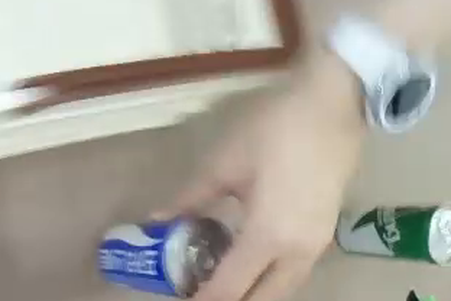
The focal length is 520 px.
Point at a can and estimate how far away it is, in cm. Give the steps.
Location: (425, 235)
Opposite edges: (399, 207), (399, 258)
Span in pixels = 258 - 207 = 51 px
Real span ≈ 4.6 cm
Distance = focal length · real span / span in pixels = 520 · 4.6 / 51 = 46.9 cm
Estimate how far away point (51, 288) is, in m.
0.41
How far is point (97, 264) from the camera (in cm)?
43.1
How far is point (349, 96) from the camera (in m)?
0.31
